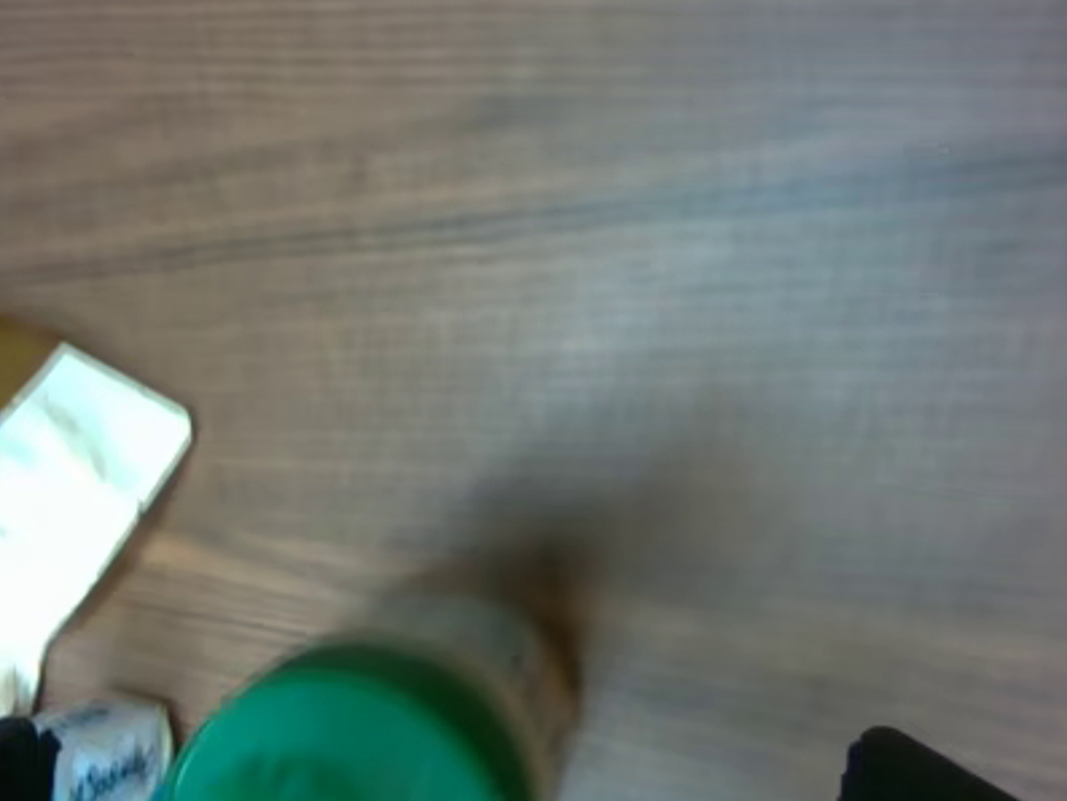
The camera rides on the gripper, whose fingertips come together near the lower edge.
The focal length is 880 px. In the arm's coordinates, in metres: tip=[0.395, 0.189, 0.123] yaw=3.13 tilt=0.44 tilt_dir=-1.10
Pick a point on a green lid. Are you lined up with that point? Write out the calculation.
Green lid: at (350, 796)
Spot straight below the gripper: (581, 566)
Gap right in the image ≈ -0.031 m
Gap up in the image ≈ -0.026 m
Image right, in the arm's axes = (cos(yaw), sin(yaw)) = (cos(3.13), sin(3.13)) = (-1.000, 0.012)
Image up, in the arm's axes = (-sin(yaw), cos(yaw)) = (-0.012, -1.000)
Move = gap right × image right + gap up × image up = -0.031 × (-1.000, 0.012) + (-0.026) × (-0.012, -1.000) = (0.031, 0.026) m
Goal = tip + move = (0.395, 0.189) + (0.031, 0.026) = (0.426, 0.215) m
Length of the move = √(0.031² + 0.026²) = 0.040 m
Lined up (within 0.02 m)? 0.040 ≥ 0.02, so no
